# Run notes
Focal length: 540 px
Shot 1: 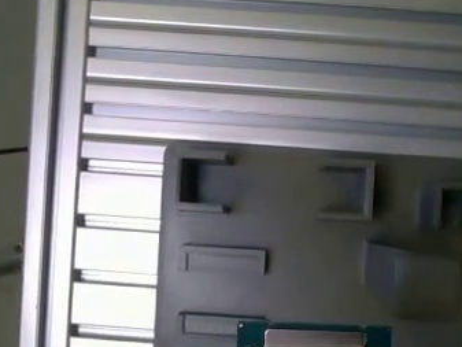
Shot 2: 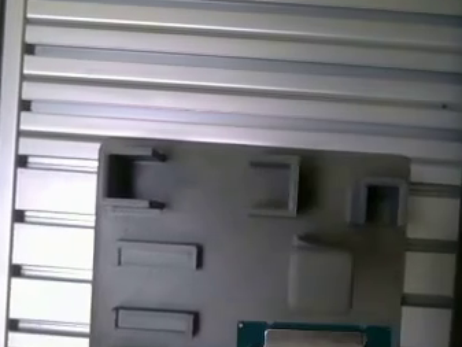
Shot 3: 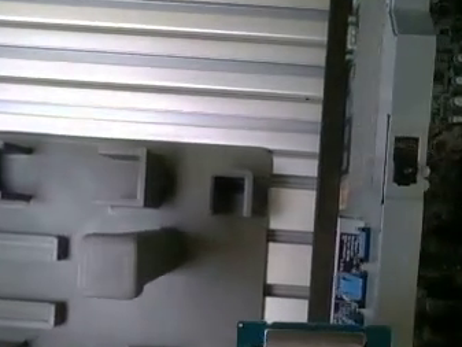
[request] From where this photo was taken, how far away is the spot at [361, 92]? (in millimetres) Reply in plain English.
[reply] Looking through the camera, the spot at [361, 92] is about 304 millimeters away.
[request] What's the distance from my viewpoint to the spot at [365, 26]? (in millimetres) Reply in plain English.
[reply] The scene depth at the spot at [365, 26] is 305 millimeters.
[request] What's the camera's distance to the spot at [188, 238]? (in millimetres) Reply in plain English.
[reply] The z-distance from the camera to the spot at [188, 238] is 385 millimeters.
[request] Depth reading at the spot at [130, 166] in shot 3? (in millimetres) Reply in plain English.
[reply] The spot at [130, 166] in shot 3 is at a depth of 392 millimeters.
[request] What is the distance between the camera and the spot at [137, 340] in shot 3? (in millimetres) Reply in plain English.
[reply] Looking through the camera, the spot at [137, 340] in shot 3 is about 382 millimeters away.
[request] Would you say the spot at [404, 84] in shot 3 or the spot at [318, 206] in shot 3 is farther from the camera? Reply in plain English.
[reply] Out of the spot at [404, 84] in shot 3 and the spot at [318, 206] in shot 3, the one further from the camera is the spot at [318, 206] in shot 3.
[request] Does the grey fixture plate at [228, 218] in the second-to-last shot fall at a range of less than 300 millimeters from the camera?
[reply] no
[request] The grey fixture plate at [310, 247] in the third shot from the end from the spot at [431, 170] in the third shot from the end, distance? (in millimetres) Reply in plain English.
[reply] The distance from the grey fixture plate at [310, 247] in the third shot from the end to the spot at [431, 170] in the third shot from the end is 99 millimeters.
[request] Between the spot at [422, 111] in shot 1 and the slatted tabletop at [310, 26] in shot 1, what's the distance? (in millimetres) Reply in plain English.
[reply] The straight-line distance between the spot at [422, 111] in shot 1 and the slatted tabletop at [310, 26] in shot 1 is 98 millimeters.
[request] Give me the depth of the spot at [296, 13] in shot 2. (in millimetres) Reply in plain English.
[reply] The distance from the camera to the spot at [296, 13] in shot 2 comes out to 392 millimeters.
